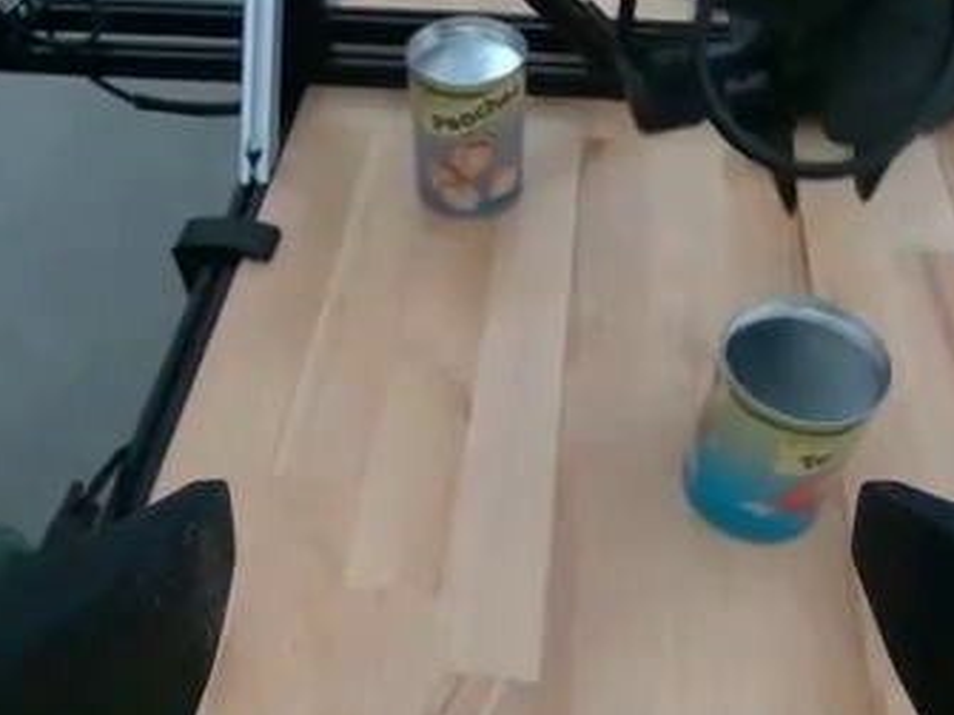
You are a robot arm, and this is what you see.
[request] Give me the width of the can at (798,394), please. Give it in centimeters. Roughly is fine. Answer in a sentence.
[reply] The can at (798,394) measures 6 cm across.
[request] Give me the longest visible dimension of the can at (798,394). Give it in centimeters. Roughly is fine. Answer in a sentence.
[reply] Lengthwise, the can at (798,394) comes in at around 11 cm.
[request] Looking at this photo, what's the depth of the can at (798,394), in centimeters? Roughly is fine. Answer in a sentence.
[reply] The depth of the can at (798,394) is 37 cm.
